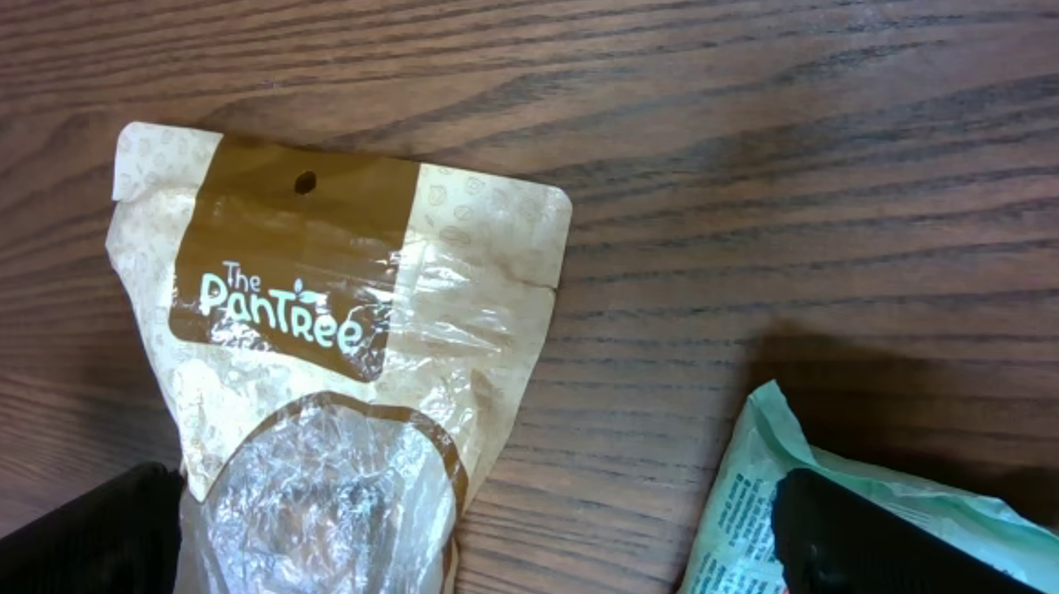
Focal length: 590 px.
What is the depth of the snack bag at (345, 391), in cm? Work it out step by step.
Real span ≈ 11.4 cm
Edges: (152, 363), (513, 416)
Span in pixels = sqrt((513 - 152)^2 + (416 - 363)^2) = 365 px
Depth = focal length * real span / span in pixels = 590 * 11.4 / 365 = 18.4 cm
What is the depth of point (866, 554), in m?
0.073
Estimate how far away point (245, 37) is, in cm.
18.7
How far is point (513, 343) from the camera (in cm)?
17.1
